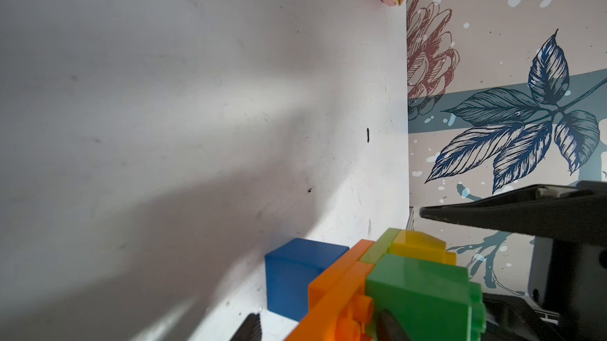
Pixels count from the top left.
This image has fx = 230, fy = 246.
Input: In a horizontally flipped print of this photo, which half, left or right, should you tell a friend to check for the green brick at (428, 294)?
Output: left
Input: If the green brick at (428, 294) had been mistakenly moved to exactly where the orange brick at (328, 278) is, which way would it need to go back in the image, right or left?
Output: right
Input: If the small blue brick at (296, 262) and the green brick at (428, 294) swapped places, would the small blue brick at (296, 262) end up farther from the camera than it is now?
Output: no
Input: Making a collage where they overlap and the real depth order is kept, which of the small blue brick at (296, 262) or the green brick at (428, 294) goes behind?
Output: the small blue brick
